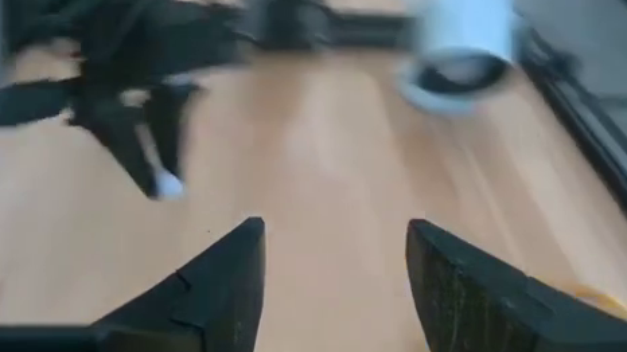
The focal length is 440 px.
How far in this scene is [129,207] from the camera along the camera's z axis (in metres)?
0.415

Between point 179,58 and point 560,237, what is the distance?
41.8cm

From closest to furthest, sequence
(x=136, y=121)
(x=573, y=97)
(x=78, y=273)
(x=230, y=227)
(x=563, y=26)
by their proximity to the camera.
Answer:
(x=136, y=121), (x=78, y=273), (x=230, y=227), (x=573, y=97), (x=563, y=26)

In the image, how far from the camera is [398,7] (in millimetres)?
740

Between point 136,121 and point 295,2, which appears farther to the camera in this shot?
point 295,2

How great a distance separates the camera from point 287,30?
60.7cm

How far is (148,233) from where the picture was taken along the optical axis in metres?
0.401

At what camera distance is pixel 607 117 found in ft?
7.133

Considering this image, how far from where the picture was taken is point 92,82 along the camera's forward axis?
262mm

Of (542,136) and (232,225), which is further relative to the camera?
(542,136)

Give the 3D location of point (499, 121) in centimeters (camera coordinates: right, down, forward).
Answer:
(24.4, -7.2, 58.1)

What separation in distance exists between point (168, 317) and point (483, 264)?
56 mm

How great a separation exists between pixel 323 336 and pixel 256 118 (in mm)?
271

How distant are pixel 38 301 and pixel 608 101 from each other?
2.621 m

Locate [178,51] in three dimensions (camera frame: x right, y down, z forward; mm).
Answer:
(-82, -75, 257)

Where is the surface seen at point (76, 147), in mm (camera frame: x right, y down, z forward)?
(-256, -31, 456)

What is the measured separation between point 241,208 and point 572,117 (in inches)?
17.74

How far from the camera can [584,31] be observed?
2741mm

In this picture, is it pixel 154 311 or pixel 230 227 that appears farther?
pixel 230 227

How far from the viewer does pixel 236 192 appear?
0.445 metres

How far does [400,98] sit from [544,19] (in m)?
2.738

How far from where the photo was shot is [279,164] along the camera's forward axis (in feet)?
1.571

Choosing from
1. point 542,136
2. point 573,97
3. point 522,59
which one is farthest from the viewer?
point 522,59
